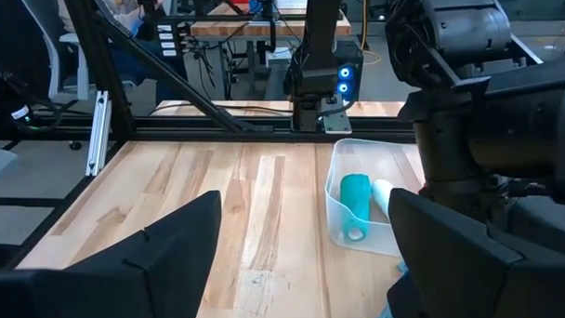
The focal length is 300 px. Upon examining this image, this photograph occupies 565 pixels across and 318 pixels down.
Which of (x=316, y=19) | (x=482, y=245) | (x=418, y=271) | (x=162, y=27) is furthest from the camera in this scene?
(x=162, y=27)

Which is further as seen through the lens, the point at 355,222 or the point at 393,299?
the point at 355,222

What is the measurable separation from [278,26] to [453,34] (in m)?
1.334

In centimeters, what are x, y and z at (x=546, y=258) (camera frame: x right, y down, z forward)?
(5.4, 2.0, 6.1)

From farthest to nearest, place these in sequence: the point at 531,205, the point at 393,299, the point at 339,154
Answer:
the point at 339,154, the point at 393,299, the point at 531,205

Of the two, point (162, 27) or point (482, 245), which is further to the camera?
point (162, 27)

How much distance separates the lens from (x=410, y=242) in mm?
93

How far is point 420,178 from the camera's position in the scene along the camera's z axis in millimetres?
487

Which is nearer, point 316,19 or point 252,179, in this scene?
point 316,19

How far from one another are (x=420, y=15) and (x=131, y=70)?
0.541 m

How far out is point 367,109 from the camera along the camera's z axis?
26.76 inches

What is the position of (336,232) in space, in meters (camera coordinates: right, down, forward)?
(0.067, 0.091, 0.374)

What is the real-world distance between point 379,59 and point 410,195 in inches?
147.10

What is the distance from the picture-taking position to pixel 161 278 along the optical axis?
0.063 m

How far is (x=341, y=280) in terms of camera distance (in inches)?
13.54

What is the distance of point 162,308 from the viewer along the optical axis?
0.064 m

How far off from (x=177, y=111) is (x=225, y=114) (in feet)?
0.556

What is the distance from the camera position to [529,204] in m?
0.156

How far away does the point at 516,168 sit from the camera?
0.171 metres

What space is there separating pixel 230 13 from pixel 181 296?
1705 mm

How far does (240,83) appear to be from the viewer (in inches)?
105.63

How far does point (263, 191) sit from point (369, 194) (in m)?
0.160

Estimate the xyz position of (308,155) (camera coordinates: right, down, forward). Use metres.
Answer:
(0.046, -0.006, 0.547)
